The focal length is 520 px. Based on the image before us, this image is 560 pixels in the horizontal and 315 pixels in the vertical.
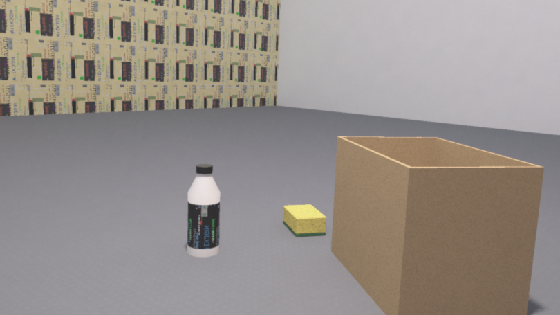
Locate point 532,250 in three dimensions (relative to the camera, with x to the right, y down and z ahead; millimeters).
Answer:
(354, 130, 730)

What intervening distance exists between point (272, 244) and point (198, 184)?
200mm

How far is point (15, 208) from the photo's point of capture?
1208mm

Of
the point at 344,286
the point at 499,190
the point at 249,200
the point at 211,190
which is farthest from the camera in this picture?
the point at 249,200

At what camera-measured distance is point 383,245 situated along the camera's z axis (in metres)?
0.752

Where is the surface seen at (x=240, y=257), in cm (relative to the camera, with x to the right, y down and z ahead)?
(-7.2, 18.0, 95.0)

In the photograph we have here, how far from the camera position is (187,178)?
1581 mm

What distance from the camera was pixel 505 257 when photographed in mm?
723

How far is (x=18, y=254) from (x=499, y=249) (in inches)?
31.15

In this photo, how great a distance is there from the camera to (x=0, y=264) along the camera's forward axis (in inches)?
34.78

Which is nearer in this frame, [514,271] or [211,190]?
[514,271]

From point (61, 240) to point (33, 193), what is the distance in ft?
1.337

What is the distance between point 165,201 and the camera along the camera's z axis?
1.319 meters

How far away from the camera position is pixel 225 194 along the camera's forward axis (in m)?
1.403

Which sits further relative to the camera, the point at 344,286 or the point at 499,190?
the point at 344,286

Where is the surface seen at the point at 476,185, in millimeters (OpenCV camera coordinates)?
(261, 38, 694)

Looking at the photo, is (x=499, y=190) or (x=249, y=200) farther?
(x=249, y=200)

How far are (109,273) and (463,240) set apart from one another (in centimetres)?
55.2

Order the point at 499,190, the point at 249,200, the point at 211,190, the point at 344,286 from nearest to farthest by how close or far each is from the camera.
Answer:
the point at 499,190 < the point at 344,286 < the point at 211,190 < the point at 249,200

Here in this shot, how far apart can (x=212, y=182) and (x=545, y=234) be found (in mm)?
749

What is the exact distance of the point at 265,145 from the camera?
232.3 centimetres

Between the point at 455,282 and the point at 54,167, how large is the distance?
4.496ft

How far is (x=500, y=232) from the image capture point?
71.4 centimetres
